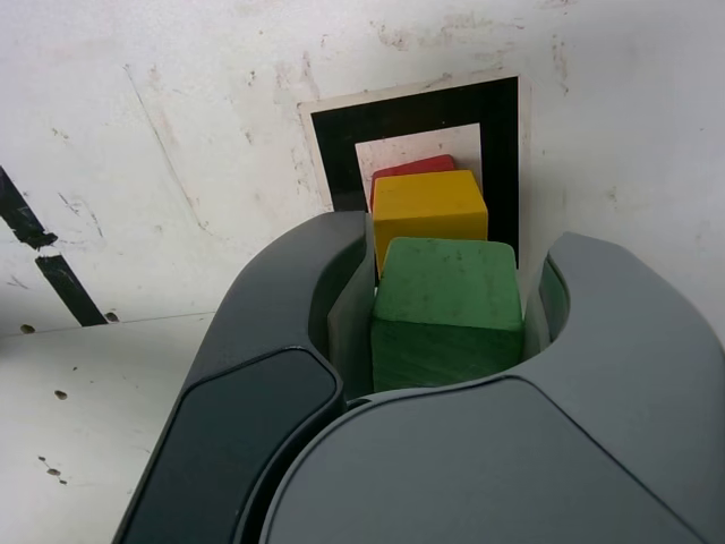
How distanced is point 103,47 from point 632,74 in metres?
0.240

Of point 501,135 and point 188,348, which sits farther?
point 188,348

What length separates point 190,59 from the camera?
201mm

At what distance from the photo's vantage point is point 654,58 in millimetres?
194

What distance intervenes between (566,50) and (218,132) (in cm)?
16.7

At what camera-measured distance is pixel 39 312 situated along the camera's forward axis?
0.964ft

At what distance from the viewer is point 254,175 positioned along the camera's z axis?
0.233 m

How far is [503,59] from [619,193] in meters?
0.096

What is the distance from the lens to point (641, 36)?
18.9cm

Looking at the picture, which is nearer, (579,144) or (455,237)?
(455,237)

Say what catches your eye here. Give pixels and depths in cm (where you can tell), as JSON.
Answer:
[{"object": "short black tape strips", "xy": [45, 266], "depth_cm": 27.2}, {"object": "green cube", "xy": [448, 312]}]

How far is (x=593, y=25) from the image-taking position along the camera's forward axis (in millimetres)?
188

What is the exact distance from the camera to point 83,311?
11.48 inches

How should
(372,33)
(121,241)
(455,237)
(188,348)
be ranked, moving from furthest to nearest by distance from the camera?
(188,348)
(121,241)
(372,33)
(455,237)

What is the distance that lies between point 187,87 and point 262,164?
4.9 cm

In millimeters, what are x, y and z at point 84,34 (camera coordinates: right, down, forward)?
(-123, -107, 197)

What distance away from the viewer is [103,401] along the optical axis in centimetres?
34.4

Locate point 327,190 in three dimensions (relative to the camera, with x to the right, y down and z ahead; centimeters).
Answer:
(-1.7, -4.4, 23.7)
